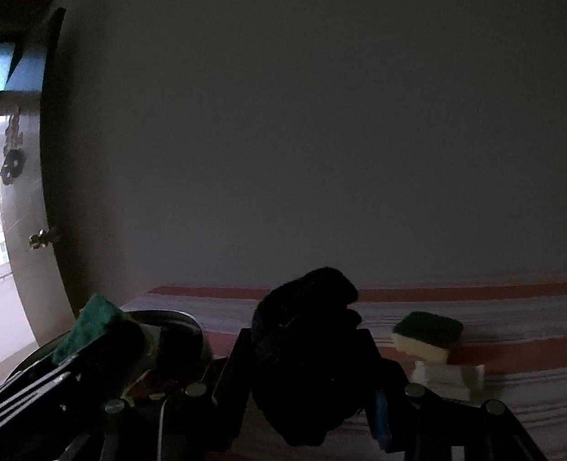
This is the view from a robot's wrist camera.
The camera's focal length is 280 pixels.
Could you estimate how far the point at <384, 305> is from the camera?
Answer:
roughly 46.1 centimetres
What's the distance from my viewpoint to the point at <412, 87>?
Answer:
roughly 46.1 centimetres
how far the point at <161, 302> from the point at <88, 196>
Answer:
roughly 46.1 centimetres
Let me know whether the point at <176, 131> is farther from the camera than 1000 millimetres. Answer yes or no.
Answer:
no
